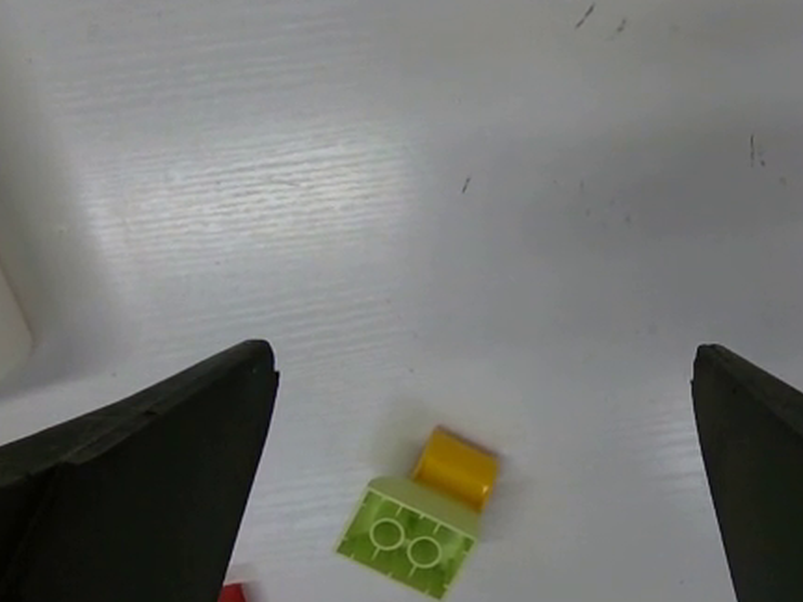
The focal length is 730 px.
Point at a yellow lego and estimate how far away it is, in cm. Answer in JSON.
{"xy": [452, 467], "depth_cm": 29.7}
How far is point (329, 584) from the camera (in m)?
0.324
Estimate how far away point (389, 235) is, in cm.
29.6
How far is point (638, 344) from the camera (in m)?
0.306
